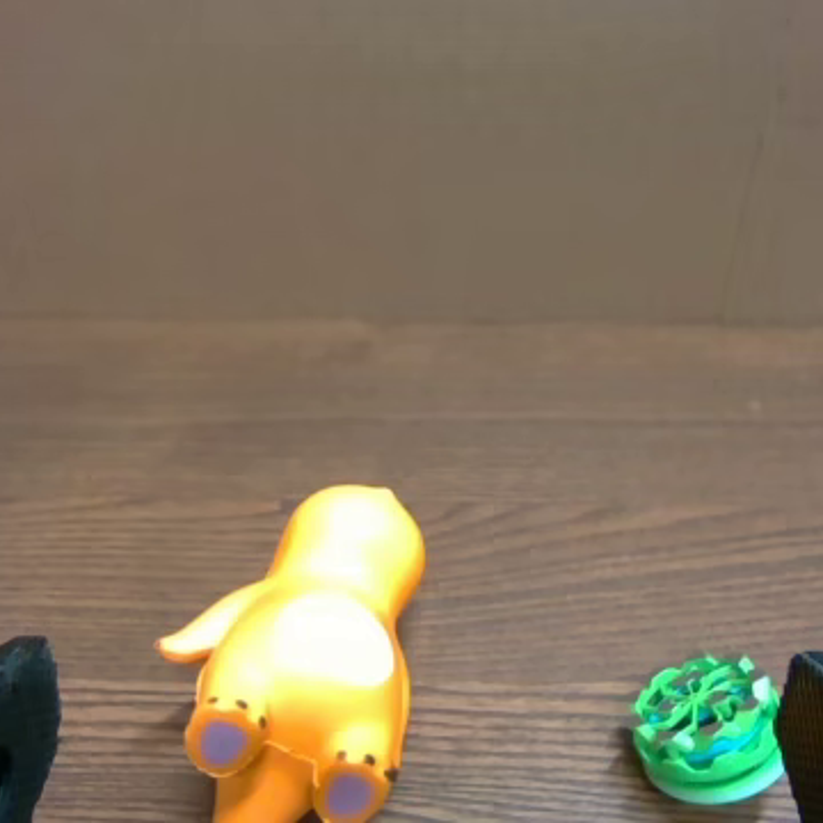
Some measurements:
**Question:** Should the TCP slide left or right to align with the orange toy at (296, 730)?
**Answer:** Left.

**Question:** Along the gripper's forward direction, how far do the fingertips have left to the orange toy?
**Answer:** Approx. 8.3 centimeters.

